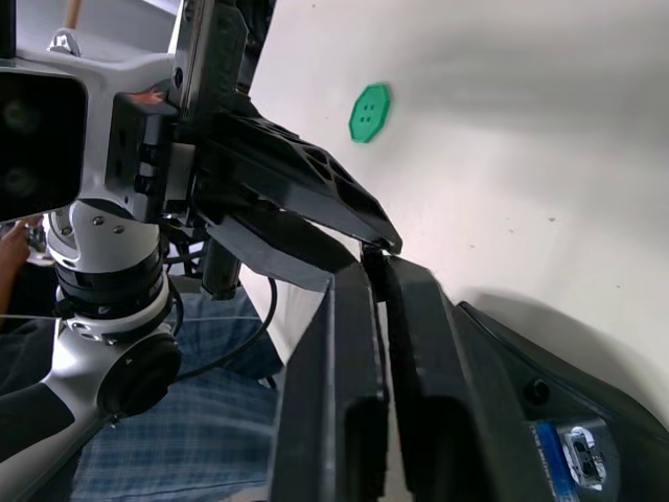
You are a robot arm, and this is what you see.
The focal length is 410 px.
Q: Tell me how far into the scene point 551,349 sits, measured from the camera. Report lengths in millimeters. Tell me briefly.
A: The camera is separated from point 551,349 by 171 mm.
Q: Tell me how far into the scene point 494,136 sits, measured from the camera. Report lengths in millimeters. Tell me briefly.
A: The camera is separated from point 494,136 by 222 mm.
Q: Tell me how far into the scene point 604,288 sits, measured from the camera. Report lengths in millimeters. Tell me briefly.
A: The camera is separated from point 604,288 by 162 mm.
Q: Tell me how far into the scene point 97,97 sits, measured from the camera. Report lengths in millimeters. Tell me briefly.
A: The camera is separated from point 97,97 by 134 mm.
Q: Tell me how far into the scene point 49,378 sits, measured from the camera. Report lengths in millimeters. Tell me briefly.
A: The camera is separated from point 49,378 by 299 mm.
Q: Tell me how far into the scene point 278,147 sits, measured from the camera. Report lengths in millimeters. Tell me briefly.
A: The camera is separated from point 278,147 by 122 mm.
